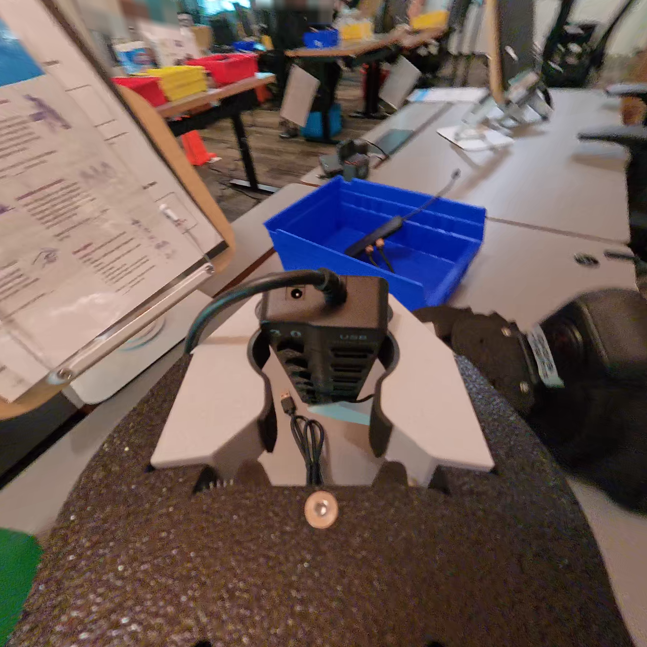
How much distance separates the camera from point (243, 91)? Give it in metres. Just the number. 1.749
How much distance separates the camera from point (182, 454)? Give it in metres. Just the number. 0.063
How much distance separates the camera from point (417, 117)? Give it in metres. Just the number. 1.112
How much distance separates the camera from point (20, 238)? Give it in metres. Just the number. 0.262
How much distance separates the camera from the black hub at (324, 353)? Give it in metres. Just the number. 0.113
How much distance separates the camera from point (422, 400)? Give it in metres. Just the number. 0.076
